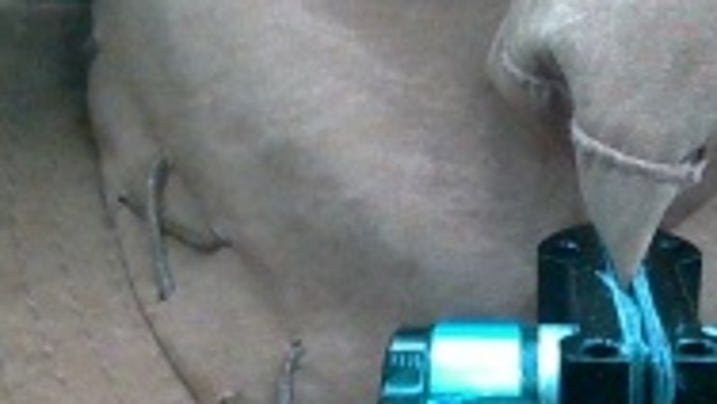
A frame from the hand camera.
[request] Relative to point <631, 314>, how far back does point <249, 55> sit? No need to be exact. Say it as you would aloud.
[reply] ten centimetres
[request] Length of the straight line joining point <642, 344> and point <249, 55>? No need to be exact. Say it as you would aloud.
[reply] thirteen centimetres
[request] Depth estimate for point <570, 287>, please. No need to be exact. Say it as you would aloud.
[reply] eleven centimetres
[request] Give me the depth of point <665, 352>. No need to be exact. Say it as you would aloud.
[reply] eight centimetres
[request] Is the camera closer to point <471, 249> than to point <642, 344>?
[reply] no
[request] So how far away from us is point <371, 200> in this picture? No need to be exact. Say it as you would aloud.
[reply] eighteen centimetres
[request] Estimate the true distance between point <570, 287> and point <471, 249>. No need to be exact. Say it as you would aloud.
[reply] seven centimetres
